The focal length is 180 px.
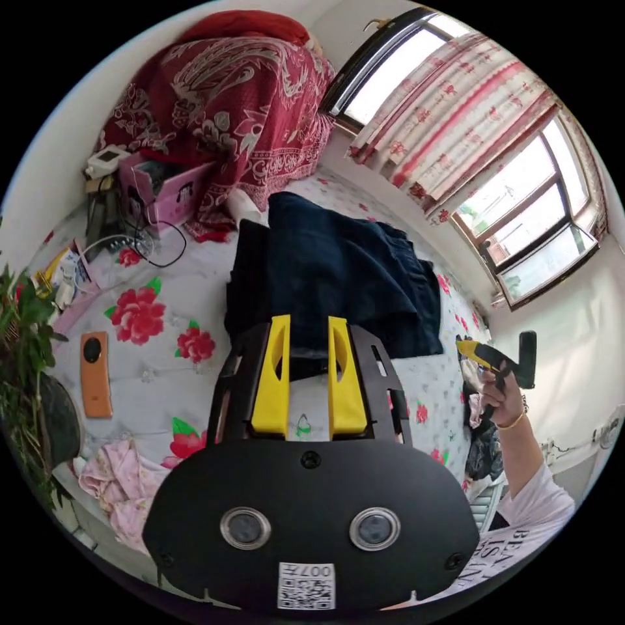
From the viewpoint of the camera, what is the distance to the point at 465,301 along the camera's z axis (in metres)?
1.923

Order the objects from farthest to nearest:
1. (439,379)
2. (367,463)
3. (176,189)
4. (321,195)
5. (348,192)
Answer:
(348,192), (321,195), (439,379), (176,189), (367,463)

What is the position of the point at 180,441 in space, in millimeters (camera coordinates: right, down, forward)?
(-325, 301, 308)

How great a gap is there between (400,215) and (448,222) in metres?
0.549

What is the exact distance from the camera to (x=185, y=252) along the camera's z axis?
51.9 centimetres

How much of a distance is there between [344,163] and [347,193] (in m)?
0.317

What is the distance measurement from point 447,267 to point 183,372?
8.745 ft

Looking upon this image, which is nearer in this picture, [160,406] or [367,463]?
[367,463]

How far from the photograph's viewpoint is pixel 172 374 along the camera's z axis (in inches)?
14.54

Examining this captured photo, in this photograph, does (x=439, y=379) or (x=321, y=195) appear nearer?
(x=439, y=379)

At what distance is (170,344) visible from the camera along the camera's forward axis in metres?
0.397

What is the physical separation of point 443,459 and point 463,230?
2.304 metres

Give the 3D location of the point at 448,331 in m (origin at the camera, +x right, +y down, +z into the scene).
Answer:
(1.071, 0.108, 1.232)

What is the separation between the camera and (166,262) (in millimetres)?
473

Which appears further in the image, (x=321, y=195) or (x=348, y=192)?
(x=348, y=192)

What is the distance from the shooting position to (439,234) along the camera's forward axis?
1653 millimetres

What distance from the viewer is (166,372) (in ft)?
1.190

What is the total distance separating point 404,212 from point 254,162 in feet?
5.411

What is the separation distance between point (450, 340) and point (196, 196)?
1771 mm

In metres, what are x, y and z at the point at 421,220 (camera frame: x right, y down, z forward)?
(1.142, -1.035, 1.595)

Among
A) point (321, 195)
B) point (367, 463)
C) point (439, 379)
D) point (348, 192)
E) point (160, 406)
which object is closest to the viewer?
point (367, 463)

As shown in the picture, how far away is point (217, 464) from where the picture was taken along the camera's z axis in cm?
4.1

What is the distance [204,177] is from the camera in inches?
19.05
